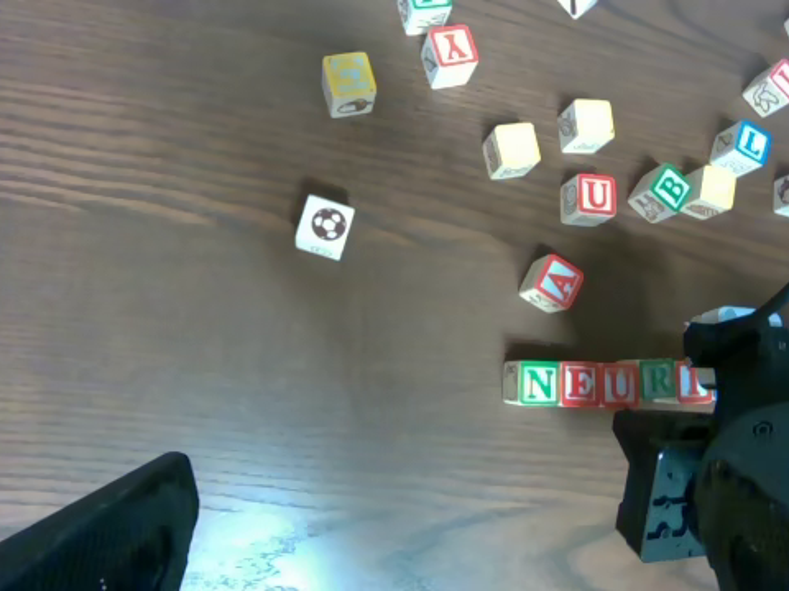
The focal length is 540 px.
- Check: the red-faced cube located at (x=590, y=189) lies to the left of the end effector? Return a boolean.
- false
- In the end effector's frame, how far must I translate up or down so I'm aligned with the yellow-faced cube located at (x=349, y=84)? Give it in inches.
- up 1.7in
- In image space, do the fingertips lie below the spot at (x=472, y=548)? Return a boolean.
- false
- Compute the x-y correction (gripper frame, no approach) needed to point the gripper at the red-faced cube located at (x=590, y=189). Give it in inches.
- right 4.2in; down 1.1in
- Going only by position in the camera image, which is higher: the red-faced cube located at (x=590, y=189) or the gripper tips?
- the red-faced cube located at (x=590, y=189)
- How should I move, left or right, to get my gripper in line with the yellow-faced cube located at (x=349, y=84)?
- left
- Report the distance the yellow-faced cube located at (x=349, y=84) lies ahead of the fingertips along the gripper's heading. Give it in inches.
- 12.2in
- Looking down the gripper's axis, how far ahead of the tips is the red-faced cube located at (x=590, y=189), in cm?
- 31.4cm
